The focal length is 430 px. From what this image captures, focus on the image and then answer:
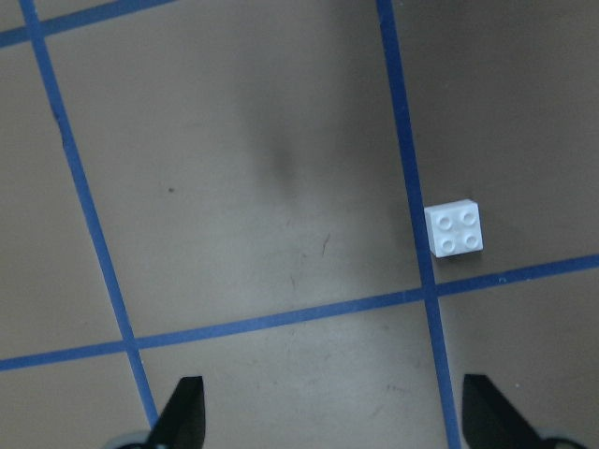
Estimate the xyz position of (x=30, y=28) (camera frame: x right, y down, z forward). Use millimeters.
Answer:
(-193, -141, 307)

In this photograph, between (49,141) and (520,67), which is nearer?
(520,67)

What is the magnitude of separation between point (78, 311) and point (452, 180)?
0.308 m

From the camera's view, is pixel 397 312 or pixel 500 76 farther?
pixel 397 312

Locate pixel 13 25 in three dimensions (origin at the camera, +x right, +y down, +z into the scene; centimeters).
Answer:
(-20.5, -14.3, 30.7)

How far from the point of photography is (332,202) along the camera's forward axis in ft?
1.045

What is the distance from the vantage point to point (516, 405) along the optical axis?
34.2cm

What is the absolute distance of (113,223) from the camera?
1.092 ft

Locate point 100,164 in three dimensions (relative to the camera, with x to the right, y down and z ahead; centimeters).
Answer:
(-15.0, -4.6, 32.4)

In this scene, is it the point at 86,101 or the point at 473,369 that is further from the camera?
the point at 473,369

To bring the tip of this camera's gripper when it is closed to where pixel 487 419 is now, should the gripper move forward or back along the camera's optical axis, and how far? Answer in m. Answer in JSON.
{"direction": "back", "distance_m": 0.034}

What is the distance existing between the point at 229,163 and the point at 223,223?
4.5 centimetres

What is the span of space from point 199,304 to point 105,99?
16.8 cm

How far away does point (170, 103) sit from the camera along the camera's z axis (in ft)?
1.021

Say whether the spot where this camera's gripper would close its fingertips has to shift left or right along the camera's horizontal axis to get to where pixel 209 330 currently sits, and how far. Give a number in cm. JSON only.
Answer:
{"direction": "left", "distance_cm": 8.6}

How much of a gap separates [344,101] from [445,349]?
0.666 ft

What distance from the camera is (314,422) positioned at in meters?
0.357

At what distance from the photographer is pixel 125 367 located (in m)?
0.359

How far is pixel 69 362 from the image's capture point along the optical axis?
361 millimetres

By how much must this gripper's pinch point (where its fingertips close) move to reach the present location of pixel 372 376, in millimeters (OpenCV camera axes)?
(43, 62, 185)

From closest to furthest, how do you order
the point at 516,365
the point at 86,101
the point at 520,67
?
the point at 520,67, the point at 86,101, the point at 516,365

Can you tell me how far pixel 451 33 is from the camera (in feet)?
0.949

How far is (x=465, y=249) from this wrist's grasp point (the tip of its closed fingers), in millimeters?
176

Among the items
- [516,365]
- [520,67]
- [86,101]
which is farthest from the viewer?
[516,365]

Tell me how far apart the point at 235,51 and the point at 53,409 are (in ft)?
1.091

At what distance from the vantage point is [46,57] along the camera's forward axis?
0.310 meters
